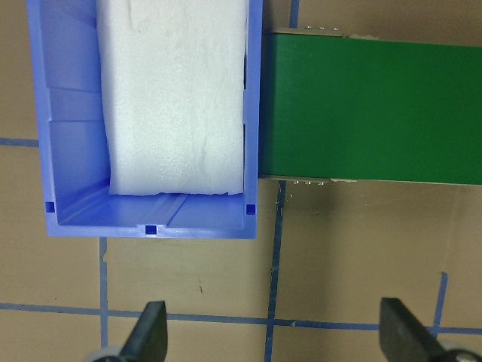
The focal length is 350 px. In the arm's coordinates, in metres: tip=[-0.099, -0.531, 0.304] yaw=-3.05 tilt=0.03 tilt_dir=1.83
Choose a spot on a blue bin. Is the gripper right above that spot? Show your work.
Blue bin: pixel (80, 209)
Going straight down, the gripper lands at: (256, 215)
Error right in the picture ~ -0.185 m
Error up in the picture ~ 0.002 m
Picture right, in the arm's axes = (cos(yaw), sin(yaw)) = (cos(-3.05), sin(-3.05)) = (-0.996, -0.091)
Picture up, in the arm's axes = (-sin(yaw), cos(yaw)) = (0.091, -0.996)
Move = error right * picture right + error up * picture up = -0.185 * (-0.996, -0.091) + 0.002 * (0.091, -0.996) = (0.184, 0.015) m
Goal = tip + move = (-0.099, -0.531) + (0.184, 0.015) = (0.085, -0.516) m
Length of the move = sqrt(0.184**2 + 0.015**2) = 0.185 m
Lined up (within 0.02 m)? 0.185 >= 0.02, so no
